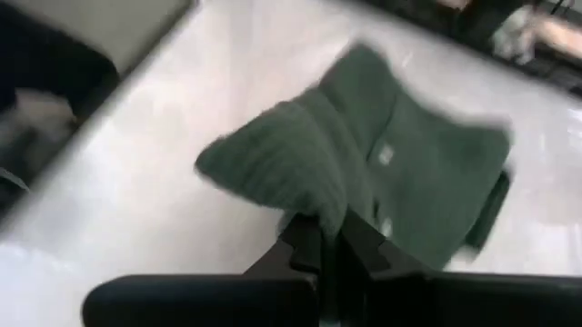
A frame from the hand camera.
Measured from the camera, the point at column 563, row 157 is 38cm away.
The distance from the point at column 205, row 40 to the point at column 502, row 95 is 41cm.
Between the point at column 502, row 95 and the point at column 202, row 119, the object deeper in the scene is the point at column 502, row 95.
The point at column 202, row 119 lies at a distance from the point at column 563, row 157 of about 45cm.
